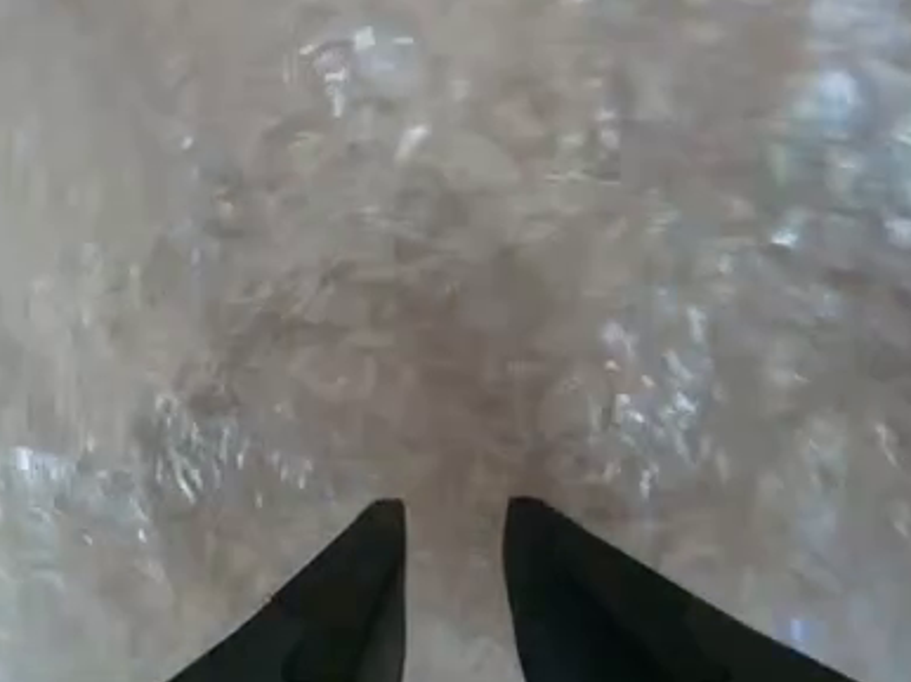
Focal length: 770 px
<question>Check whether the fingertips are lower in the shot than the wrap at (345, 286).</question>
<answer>Yes.</answer>
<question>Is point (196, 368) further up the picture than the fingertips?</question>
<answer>Yes.</answer>
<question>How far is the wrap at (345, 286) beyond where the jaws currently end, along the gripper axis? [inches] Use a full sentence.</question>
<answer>Along where the gripper points, the separation between its tips and the wrap at (345, 286) is 0.7 in.</answer>
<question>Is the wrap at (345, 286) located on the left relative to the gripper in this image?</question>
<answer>Yes.</answer>
